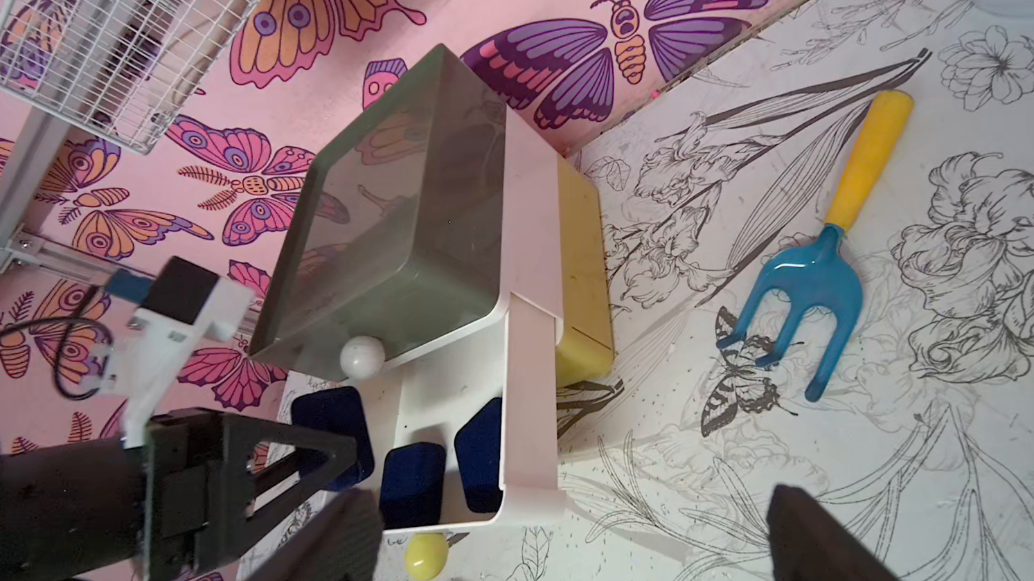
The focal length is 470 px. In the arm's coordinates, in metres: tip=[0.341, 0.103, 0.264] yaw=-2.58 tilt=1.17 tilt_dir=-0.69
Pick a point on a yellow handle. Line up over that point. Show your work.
Yellow handle: at (870, 161)
Going straight down, the gripper lands at: (847, 567)
Error right in the image ~ 0.087 m
Error up in the image ~ 0.221 m
Image right, in the arm's axes = (cos(yaw), sin(yaw)) = (cos(-2.58), sin(-2.58)) = (-0.846, -0.533)
Image up, in the arm's axes = (-sin(yaw), cos(yaw)) = (0.533, -0.846)
Move = error right * image right + error up * image up = 0.087 * (-0.846, -0.533) + 0.221 * (0.533, -0.846) = (0.044, -0.233) m
Goal = tip + move = (0.341, 0.103) + (0.044, -0.233) = (0.385, -0.130) m
Length of the move = sqrt(0.044**2 + (-0.233)**2) = 0.237 m
Lined up already (within 0.02 m)? 0.237 >= 0.02, so no
